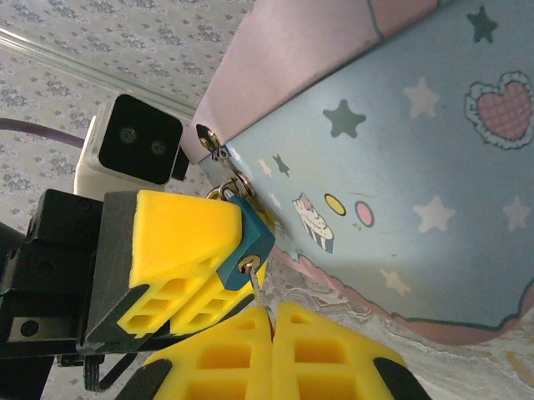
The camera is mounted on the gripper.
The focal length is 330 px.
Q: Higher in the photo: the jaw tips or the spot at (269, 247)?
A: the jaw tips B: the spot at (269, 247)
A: B
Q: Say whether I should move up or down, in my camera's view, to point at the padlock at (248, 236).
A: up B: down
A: A
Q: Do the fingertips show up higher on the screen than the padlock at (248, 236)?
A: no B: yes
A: A
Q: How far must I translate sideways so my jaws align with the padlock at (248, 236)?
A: left 0.7 cm
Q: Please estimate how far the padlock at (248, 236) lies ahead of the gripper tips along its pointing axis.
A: 2.3 cm
